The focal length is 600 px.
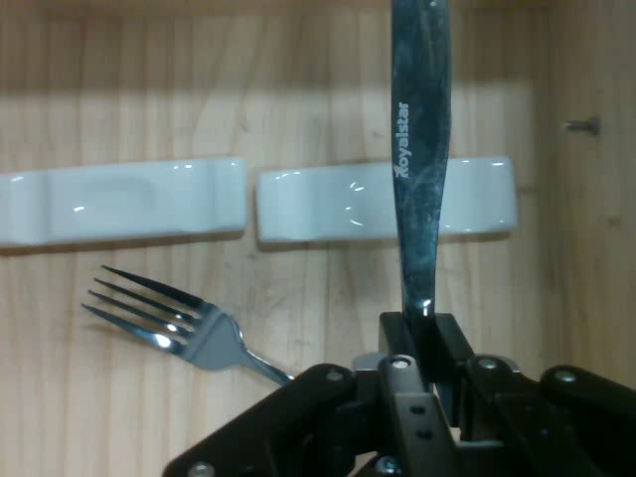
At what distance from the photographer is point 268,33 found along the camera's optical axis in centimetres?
28.9

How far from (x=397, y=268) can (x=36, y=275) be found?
6.58 inches

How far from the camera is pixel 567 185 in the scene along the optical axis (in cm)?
27.1

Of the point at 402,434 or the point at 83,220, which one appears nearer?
the point at 402,434

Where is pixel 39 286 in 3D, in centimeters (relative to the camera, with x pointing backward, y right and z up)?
(-28.1, -12.9, -2.3)

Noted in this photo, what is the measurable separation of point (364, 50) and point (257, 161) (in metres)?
0.073

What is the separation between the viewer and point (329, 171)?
0.275 m

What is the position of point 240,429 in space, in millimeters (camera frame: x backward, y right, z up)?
(-111, -14, -35)

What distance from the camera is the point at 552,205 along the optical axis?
27.7 cm

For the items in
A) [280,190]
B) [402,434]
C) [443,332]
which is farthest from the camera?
[280,190]

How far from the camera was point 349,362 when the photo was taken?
0.895ft

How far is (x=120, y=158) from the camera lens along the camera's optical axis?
28.5 cm

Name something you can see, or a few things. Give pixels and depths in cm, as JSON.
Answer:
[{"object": "blade", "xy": [418, 149], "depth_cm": 17.0}]

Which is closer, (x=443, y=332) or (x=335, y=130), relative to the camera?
(x=443, y=332)

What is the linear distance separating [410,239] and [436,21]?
61 mm

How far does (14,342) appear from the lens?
27.9 cm

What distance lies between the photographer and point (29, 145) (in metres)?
0.287

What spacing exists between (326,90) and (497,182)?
90mm
